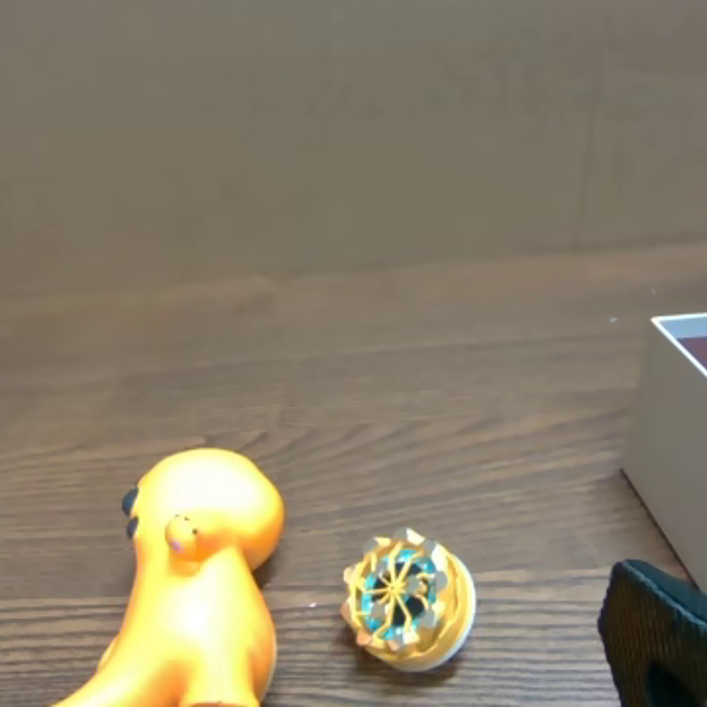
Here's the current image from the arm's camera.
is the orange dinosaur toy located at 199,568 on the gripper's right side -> no
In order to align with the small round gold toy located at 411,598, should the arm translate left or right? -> right
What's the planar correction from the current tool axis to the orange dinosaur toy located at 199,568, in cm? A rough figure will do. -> left by 3 / down by 10
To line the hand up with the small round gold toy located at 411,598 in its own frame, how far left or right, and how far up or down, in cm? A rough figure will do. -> right by 4 / down by 12
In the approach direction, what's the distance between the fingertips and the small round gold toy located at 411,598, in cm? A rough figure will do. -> 11
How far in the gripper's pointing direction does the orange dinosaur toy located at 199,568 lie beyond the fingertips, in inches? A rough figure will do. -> 4
